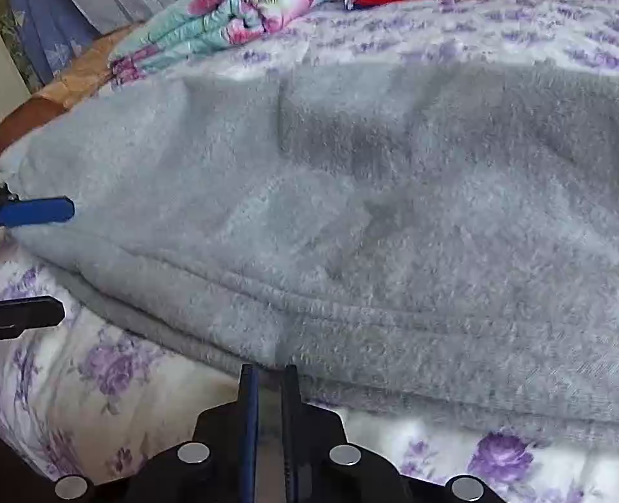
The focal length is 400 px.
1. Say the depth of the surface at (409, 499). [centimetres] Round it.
The surface at (409, 499) sits 6 cm from the camera.
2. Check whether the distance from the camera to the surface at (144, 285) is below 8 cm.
no
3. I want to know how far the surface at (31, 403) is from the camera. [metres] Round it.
The camera sees the surface at (31, 403) at a depth of 0.17 m.
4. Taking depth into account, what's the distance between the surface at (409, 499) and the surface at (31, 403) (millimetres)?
distance from the surface at (409, 499) to the surface at (31, 403) is roughly 203 mm
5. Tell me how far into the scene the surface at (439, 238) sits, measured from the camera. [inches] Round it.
The depth of the surface at (439, 238) is 5 in.
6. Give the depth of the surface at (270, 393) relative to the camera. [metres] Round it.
Relative to the camera, the surface at (270, 393) sits at a depth of 0.12 m.
